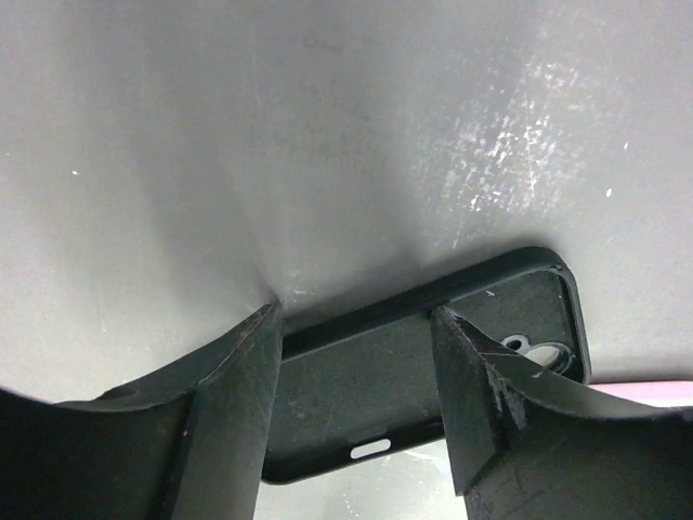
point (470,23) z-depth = 10.1 centimeters.
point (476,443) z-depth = 9.1 centimeters.
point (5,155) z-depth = 11.4 centimeters.
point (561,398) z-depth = 6.9 centimeters.
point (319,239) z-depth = 13.5 centimeters.
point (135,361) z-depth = 16.4 centimeters.
